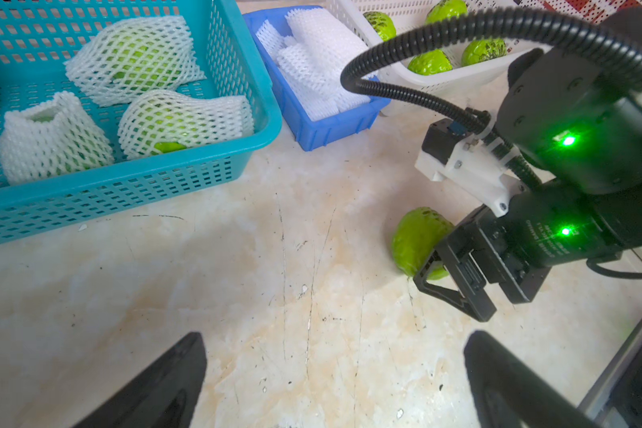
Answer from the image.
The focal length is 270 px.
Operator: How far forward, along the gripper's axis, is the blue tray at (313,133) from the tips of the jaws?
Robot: Projected onto the approach axis, the distance from the fingertips to the blue tray at (313,133) comes to 263 mm.
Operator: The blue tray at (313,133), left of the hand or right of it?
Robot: For alignment with the blue tray at (313,133), the direction of travel is left.
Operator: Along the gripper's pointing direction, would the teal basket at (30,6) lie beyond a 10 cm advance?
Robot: Yes.
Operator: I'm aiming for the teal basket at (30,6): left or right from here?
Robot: To line up with the teal basket at (30,6), the gripper must shift left.
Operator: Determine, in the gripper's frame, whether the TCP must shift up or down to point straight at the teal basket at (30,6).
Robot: In the gripper's frame, pointing straight at the teal basket at (30,6) requires the gripper to move up.
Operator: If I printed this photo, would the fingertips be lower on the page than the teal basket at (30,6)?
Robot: Yes.
